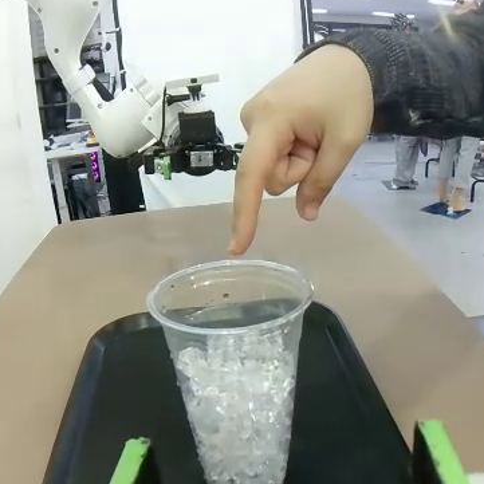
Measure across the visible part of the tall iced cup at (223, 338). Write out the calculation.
True size ≈ 14.3 cm
Opposite edges: (203, 475), (235, 260)
Size in the image = sqrt((235 - 203)^2 + (475 - 260)^2) = 217 px
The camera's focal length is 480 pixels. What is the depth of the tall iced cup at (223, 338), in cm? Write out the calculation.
Distance = focal length * true size / size in the image = 480 * 14.3 / 217 = 31.6 cm
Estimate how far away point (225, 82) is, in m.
2.125
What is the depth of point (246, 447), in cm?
27.2
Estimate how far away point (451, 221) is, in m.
3.402
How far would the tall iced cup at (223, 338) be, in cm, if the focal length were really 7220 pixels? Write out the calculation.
Distance = focal length * true size / size in the image = 7220 * 14.3 / 217 = 475.8 cm
